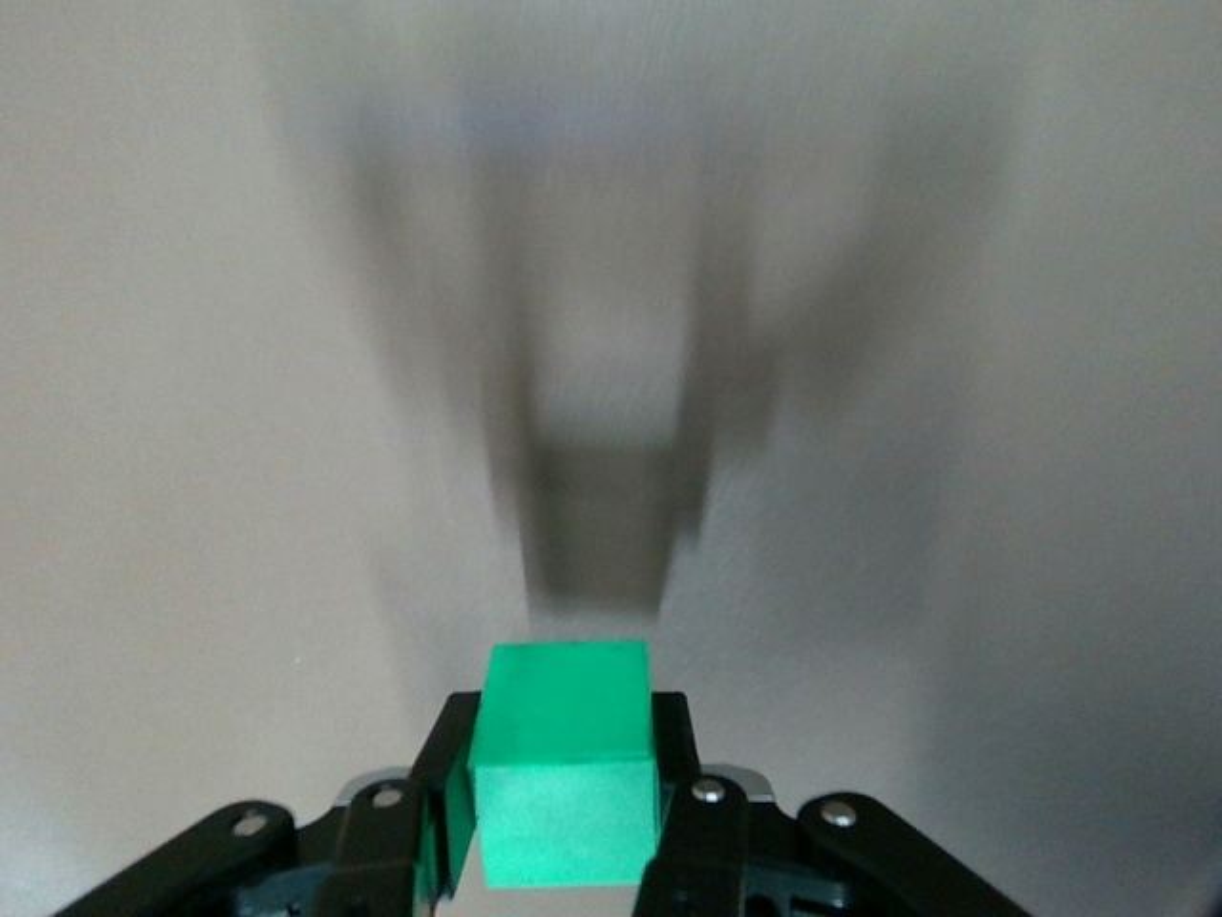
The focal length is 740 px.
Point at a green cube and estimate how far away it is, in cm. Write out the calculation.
Pixel: (562, 749)
Opposite edges: (470, 767), (653, 761)
Apparent size = sqrt((653 - 470)**2 + (767 - 761)**2) = 183 px
True size ~ 3.3 cm
Distance from the camera = focal length * true size / apparent size = 740 * 3.3 / 183 = 13.3 cm
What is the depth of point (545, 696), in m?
0.147
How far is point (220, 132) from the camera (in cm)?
14.7
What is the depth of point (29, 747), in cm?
23.5
